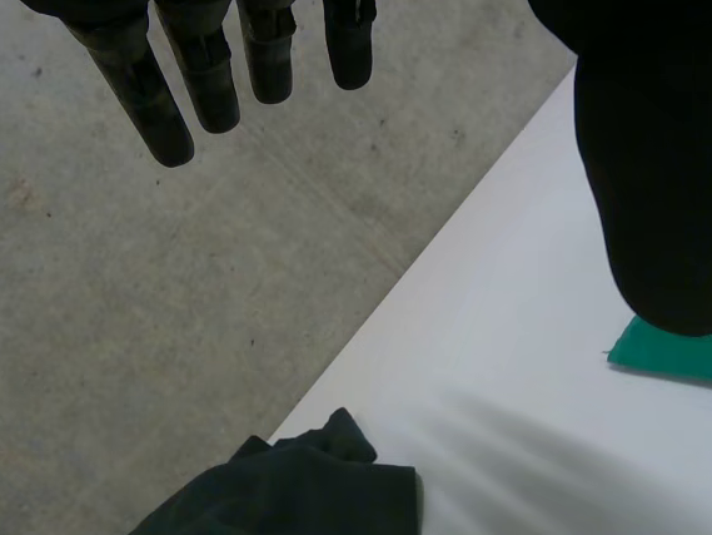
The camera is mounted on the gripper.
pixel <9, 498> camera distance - 54.9cm.
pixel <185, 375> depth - 61.0cm.
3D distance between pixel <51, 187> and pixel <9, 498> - 35.2cm.
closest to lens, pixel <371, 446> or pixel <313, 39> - Pixel <371, 446>.
